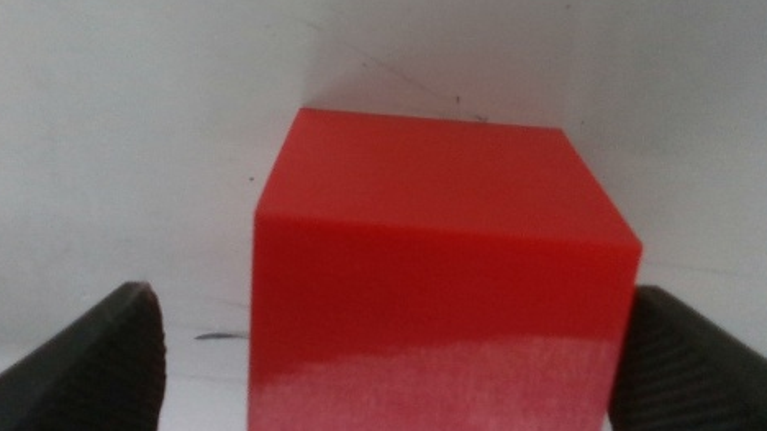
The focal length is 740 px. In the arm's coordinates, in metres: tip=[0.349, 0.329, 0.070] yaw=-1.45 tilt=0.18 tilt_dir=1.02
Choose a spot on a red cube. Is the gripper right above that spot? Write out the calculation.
Red cube: at (441, 256)
Going straight down, the gripper lands at: (386, 339)
Gap right in the picture ≈ 0.008 m
Gap up in the picture ≈ 0.019 m
Picture right, in the arm's axes = (cos(yaw), sin(yaw)) = (cos(-1.45), sin(-1.45)) = (0.121, -0.993)
Picture up, in the arm's axes = (-sin(yaw), cos(yaw)) = (0.993, 0.121)
Move = gap right × picture right + gap up × picture up = 0.008 × (0.121, -0.993) + 0.019 × (0.993, 0.121) = (0.020, -0.006) m
Goal = tip + move = (0.349, 0.329) + (0.020, -0.006) = (0.369, 0.323) m
Distance to move = √(0.020² + (-0.006)²) = 0.021 m
Lined up (within 0.02 m)? 0.021 ≥ 0.02, so no
